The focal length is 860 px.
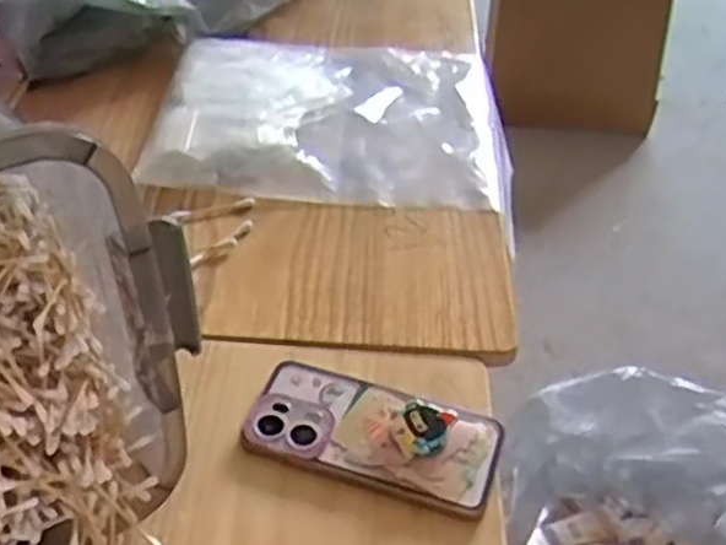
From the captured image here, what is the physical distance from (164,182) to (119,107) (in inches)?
6.53

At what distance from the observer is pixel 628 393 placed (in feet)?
3.30

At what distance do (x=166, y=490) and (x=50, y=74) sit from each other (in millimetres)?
590

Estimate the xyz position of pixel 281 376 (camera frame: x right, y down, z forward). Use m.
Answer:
(-0.057, 0.073, 0.599)

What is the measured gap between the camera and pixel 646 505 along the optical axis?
98.1cm

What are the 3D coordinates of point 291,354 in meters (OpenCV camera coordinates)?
(-0.053, 0.060, 0.626)

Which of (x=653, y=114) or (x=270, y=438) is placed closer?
(x=270, y=438)

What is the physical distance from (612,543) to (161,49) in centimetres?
76.1

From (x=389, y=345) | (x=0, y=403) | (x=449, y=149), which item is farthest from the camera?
(x=449, y=149)

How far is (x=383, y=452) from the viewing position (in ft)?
1.80

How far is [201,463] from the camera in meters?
0.55

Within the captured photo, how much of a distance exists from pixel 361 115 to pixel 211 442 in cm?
41.8

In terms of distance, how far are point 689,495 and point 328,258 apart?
533mm

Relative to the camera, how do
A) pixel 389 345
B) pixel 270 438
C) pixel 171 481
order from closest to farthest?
pixel 171 481, pixel 270 438, pixel 389 345

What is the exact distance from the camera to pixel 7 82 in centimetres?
90.0

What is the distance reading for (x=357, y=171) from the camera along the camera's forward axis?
80.9 centimetres

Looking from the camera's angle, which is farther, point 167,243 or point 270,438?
point 270,438

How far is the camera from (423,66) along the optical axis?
951mm

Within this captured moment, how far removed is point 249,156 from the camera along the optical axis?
796mm

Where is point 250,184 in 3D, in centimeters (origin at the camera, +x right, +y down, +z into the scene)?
(-10.1, -7.9, 76.7)

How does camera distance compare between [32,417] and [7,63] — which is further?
[7,63]

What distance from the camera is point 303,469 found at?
543mm

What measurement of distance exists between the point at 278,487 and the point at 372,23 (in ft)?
2.30
